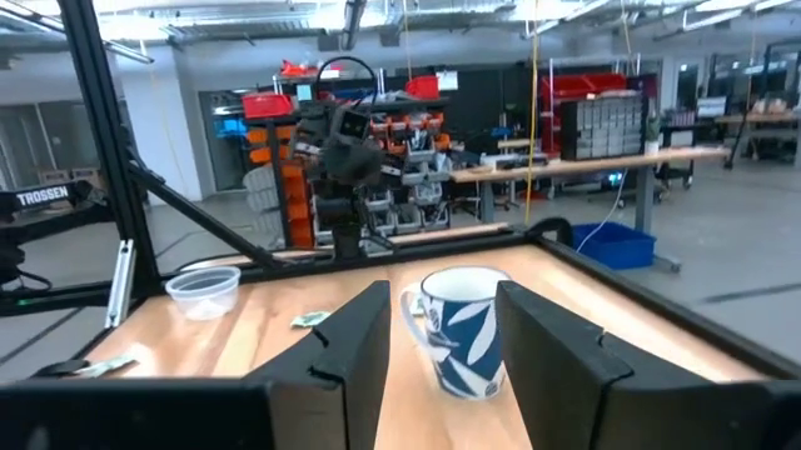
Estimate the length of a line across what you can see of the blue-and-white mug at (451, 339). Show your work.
True size ≈ 11.9 cm
Edges: (449, 393), (455, 267)
Size in pixels = √((455 - 449)² + (393 - 267)²) = 126 px
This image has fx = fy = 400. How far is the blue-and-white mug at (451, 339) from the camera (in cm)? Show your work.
Depth = focal length × true size / size in pixels = 400 × 11.9 / 126 = 37.8 cm
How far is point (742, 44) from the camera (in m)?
5.090
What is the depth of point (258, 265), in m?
0.742
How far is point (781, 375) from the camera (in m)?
0.355
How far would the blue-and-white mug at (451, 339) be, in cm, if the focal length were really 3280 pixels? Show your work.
Depth = focal length × true size / size in pixels = 3280 × 11.9 / 126 = 309.8 cm
